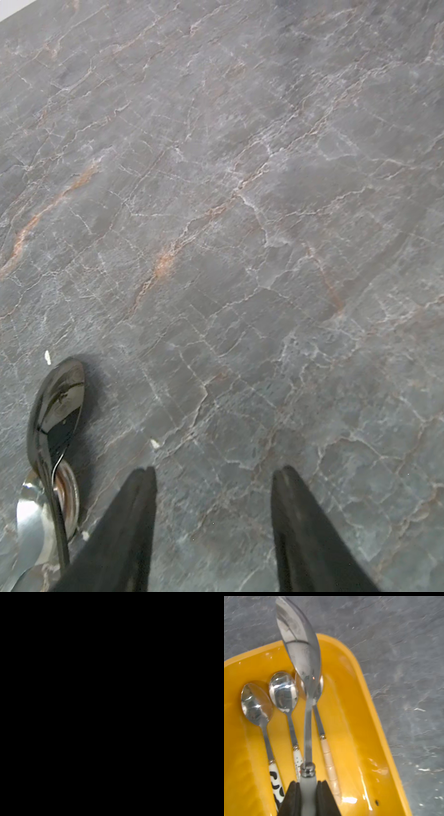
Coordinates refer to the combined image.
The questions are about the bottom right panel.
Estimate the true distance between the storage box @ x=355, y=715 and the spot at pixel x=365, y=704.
0.03 meters.
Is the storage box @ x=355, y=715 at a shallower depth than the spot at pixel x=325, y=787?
No.
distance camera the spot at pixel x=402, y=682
0.24 meters.
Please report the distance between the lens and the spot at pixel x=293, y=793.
0.08 meters.
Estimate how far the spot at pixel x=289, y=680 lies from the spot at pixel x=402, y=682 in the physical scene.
0.16 meters.
